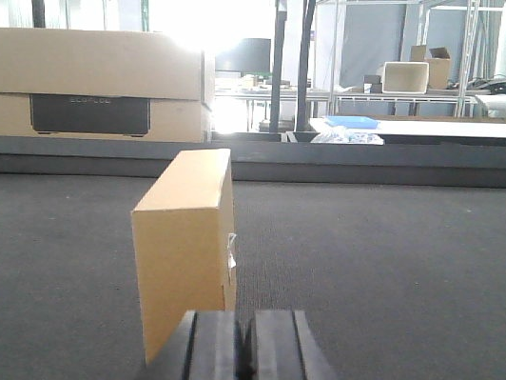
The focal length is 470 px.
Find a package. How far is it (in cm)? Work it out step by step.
Position in the image: (47, 81)
Edges: (90, 137), (94, 30)
Apparent size = sqrt((94 - 90)**2 + (137 - 30)**2) = 107 px
Actual size ~ 21.0 cm
Distance = focal length * actual size / apparent size = 470 * 21.0 / 107 = 92.2 cm
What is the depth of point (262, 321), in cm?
10.5
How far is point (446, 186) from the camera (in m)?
0.977
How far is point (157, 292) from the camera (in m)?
0.302
